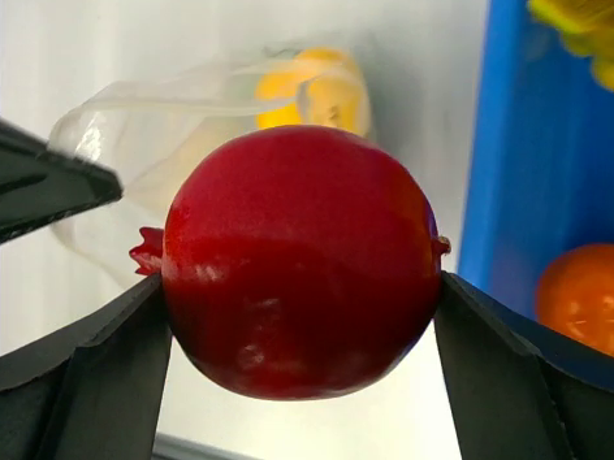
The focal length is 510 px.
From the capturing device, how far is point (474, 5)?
38.9 centimetres

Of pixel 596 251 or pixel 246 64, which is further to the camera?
pixel 246 64

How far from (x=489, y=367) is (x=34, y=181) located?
0.758 feet

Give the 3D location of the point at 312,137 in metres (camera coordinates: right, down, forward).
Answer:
(0.001, -0.023, 0.125)

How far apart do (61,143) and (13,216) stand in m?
0.04

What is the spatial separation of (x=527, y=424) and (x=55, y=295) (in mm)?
733

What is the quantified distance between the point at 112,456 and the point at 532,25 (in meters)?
0.28

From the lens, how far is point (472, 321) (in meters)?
0.11

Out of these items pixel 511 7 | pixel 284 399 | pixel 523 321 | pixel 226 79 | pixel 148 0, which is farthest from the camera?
pixel 148 0

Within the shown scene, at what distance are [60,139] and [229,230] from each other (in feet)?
0.58

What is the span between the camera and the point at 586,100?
343mm

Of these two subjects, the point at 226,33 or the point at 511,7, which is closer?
the point at 511,7

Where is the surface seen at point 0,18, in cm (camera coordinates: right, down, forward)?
(-49.0, -33.8, 80.0)

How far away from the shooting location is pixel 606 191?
13.21 inches

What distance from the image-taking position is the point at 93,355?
89mm

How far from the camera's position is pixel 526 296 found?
31.9 centimetres

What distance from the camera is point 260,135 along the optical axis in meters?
0.13

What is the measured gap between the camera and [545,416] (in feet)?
0.26

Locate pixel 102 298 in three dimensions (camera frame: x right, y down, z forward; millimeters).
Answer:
(-258, 86, 645)

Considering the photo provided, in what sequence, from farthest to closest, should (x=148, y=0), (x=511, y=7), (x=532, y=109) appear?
(x=148, y=0) → (x=532, y=109) → (x=511, y=7)

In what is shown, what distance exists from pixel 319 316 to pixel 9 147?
7.86 inches

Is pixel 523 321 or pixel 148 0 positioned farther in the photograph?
pixel 148 0

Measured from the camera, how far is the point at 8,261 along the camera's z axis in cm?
77.7
